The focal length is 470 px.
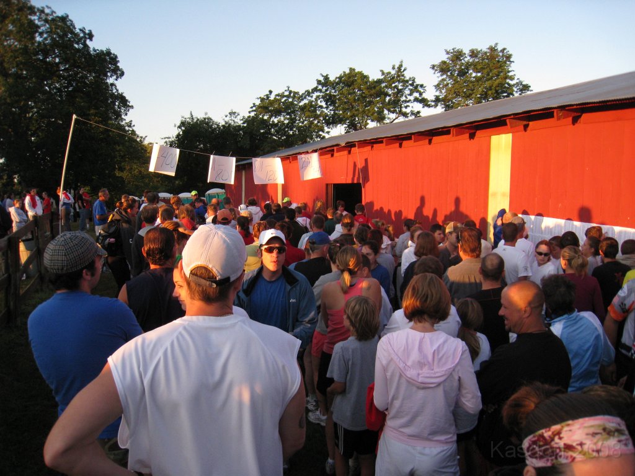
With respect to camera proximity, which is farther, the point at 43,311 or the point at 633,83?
the point at 633,83

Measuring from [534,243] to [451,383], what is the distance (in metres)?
6.75

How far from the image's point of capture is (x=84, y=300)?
2379 millimetres

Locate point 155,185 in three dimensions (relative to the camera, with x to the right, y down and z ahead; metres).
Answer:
(-20.82, -6.73, 60.19)

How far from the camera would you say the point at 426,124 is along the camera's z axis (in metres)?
12.0

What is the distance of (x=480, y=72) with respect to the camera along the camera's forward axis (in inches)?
1684

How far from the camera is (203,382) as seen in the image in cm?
145

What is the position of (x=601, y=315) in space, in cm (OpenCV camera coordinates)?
(278, 76, 460)

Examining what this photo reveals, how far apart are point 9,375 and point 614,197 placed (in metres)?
8.46

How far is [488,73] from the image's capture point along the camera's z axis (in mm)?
42031

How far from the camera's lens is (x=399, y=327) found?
3.46m

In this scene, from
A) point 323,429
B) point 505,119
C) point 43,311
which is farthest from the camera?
point 505,119

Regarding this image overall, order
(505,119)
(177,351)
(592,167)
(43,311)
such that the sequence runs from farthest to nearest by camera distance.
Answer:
1. (505,119)
2. (592,167)
3. (43,311)
4. (177,351)

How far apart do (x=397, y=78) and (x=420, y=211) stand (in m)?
38.3

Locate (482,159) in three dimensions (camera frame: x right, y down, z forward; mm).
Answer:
(3503, -1669, 9977)

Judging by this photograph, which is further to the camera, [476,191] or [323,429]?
[476,191]

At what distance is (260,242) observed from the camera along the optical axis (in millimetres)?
4352

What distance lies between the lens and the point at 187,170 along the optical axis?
4088 cm

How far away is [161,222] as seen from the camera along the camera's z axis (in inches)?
272

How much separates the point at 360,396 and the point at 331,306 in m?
1.08

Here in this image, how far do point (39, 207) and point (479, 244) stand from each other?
670 inches

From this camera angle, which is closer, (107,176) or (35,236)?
(35,236)

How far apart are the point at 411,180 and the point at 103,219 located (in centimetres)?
763
